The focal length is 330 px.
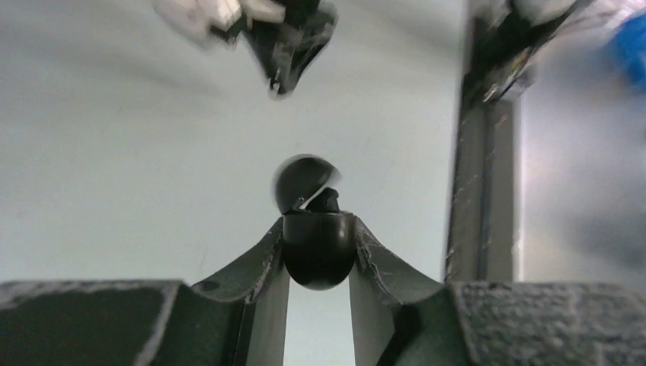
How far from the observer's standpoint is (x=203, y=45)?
431 millimetres

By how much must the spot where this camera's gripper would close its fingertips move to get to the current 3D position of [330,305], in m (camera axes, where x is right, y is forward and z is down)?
(0.008, 0.247, 0.129)

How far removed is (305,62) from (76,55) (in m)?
0.272

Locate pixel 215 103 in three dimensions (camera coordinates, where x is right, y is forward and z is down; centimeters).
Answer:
(-14.0, 41.5, -10.1)

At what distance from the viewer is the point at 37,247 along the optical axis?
32.0 centimetres

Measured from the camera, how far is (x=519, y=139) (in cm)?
56.7

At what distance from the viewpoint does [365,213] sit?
1.448ft

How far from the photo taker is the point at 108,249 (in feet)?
1.111

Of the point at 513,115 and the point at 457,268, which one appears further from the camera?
the point at 513,115

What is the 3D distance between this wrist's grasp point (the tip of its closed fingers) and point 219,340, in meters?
0.100

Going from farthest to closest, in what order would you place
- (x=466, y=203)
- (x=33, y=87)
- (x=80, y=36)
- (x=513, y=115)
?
(x=513, y=115), (x=466, y=203), (x=80, y=36), (x=33, y=87)

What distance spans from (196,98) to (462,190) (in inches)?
15.75

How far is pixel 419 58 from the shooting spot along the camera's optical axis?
21.57 inches

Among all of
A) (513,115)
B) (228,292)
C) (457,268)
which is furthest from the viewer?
(513,115)

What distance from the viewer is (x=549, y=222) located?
1.775 feet

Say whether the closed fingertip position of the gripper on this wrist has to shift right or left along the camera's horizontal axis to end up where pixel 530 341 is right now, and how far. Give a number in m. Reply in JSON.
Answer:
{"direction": "right", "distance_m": 0.021}

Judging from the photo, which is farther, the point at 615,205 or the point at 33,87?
the point at 615,205

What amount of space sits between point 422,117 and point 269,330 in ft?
1.607

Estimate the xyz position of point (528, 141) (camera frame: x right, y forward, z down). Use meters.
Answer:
(0.358, 0.574, -0.074)

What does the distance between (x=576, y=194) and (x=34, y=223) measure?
30.76 inches

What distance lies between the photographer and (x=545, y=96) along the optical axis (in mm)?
621

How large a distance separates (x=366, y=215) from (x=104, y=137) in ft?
1.070

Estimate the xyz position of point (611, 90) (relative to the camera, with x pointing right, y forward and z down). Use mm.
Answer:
(613, 695, -199)

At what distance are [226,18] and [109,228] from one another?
0.263 meters

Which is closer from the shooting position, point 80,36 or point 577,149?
point 80,36

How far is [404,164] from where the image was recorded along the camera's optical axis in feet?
1.585

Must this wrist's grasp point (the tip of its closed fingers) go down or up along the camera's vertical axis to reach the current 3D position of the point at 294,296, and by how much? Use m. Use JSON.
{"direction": "down", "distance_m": 0.114}
